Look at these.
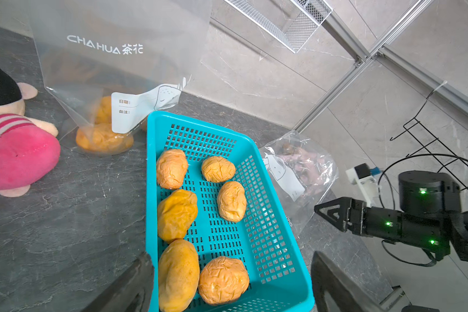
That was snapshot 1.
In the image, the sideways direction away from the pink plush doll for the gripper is right.
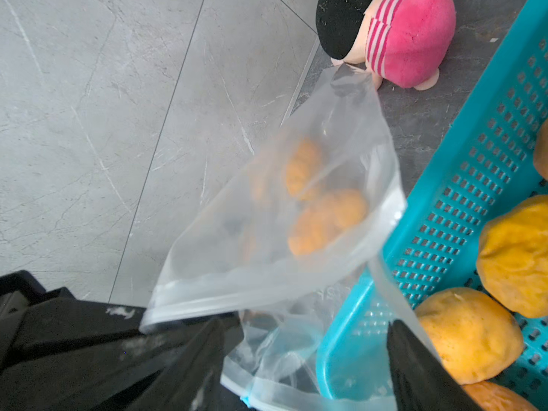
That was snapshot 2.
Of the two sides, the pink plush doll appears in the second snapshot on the right.
